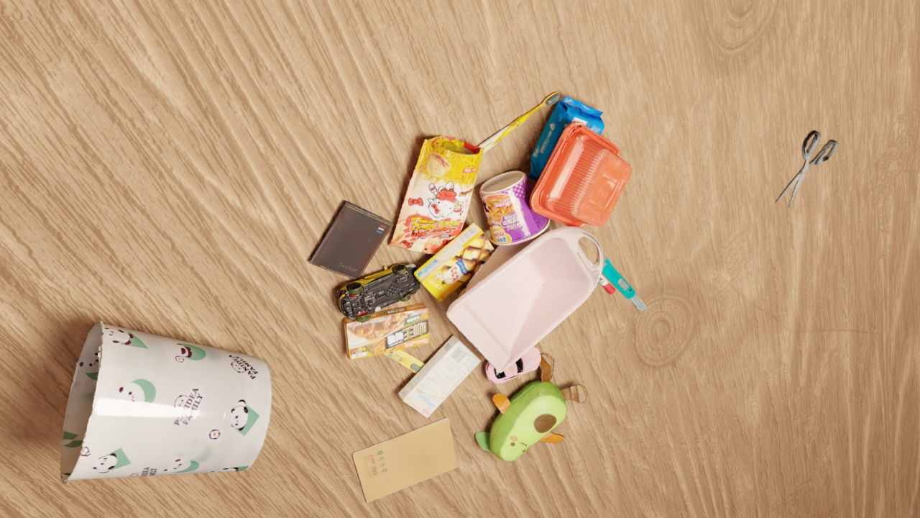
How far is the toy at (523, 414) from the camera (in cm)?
139.5
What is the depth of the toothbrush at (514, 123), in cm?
111.7
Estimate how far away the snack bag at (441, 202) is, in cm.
110.8
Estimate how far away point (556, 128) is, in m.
1.12
